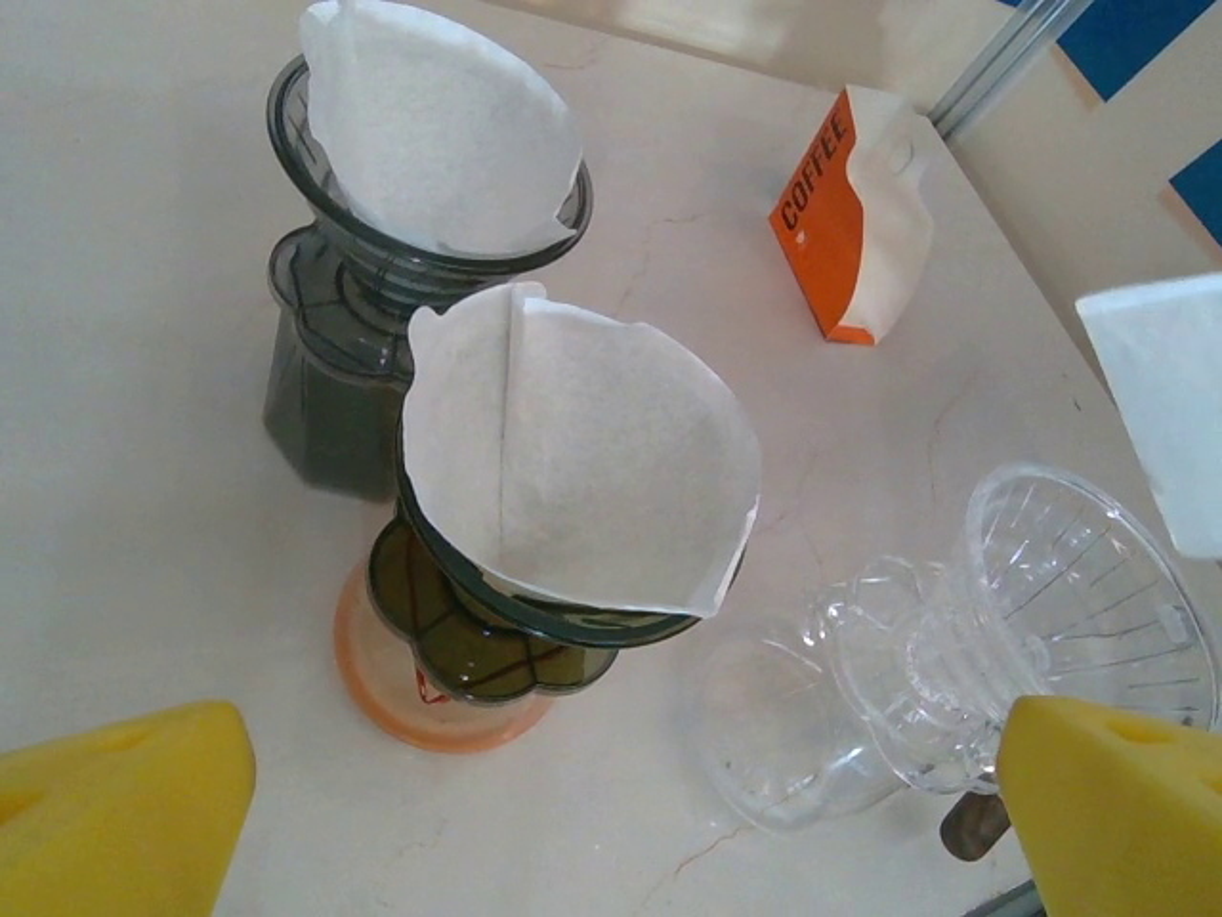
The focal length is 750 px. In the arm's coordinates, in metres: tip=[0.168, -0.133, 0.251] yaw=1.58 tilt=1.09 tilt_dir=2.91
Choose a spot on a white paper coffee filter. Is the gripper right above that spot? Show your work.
White paper coffee filter: at (579, 453)
Where the gripper would land: (350, 882)
Offset right in the picture: about 0.032 m
Offset up in the picture: about 0.114 m
Picture right, in the arm's axes = (cos(yaw), sin(yaw)) = (cos(1.58), sin(1.58)) = (-0.009, 1.000)
Picture up, in the arm's axes = (-sin(yaw), cos(yaw)) = (-1.000, -0.009)
Move = offset right * picture right + offset up * picture up = 0.032 * (-0.009, 1.000) + 0.114 * (-1.000, -0.009) = (-0.114, 0.031) m
Goal = tip + move = (0.168, -0.133) + (-0.114, 0.031) = (0.054, -0.102) m
Distance to move = sqrt((-0.114)^2 + 0.031^2) = 0.118 m
Lined up (within 0.02 m)? 0.118 >= 0.02, so no
